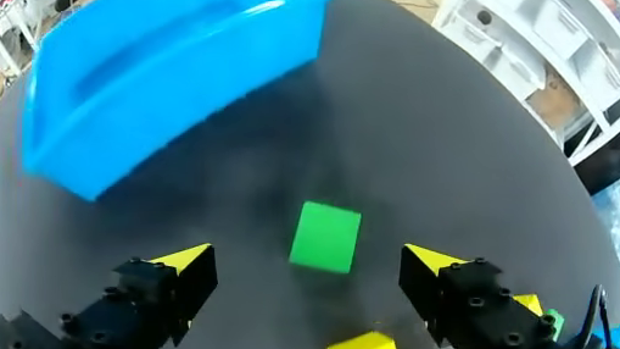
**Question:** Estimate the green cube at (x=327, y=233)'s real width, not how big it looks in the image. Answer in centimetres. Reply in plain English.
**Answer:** That'd be about 2.8 cm.

